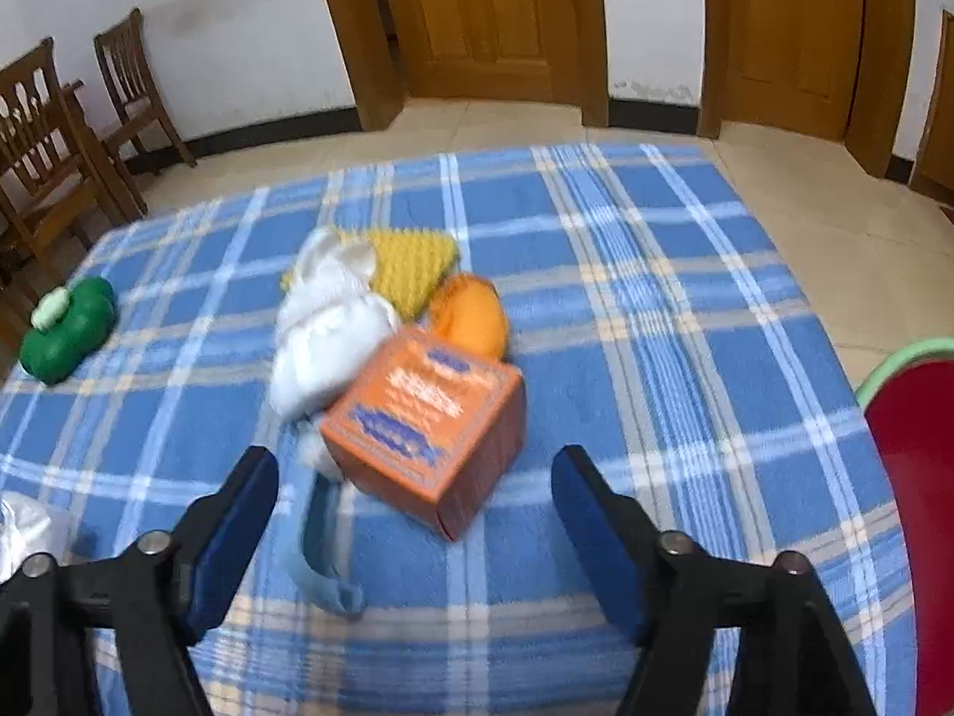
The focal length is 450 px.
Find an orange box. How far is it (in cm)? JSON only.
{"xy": [429, 425], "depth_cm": 12.7}
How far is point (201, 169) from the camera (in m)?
1.971
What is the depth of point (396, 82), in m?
1.772
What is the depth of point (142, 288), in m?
0.297
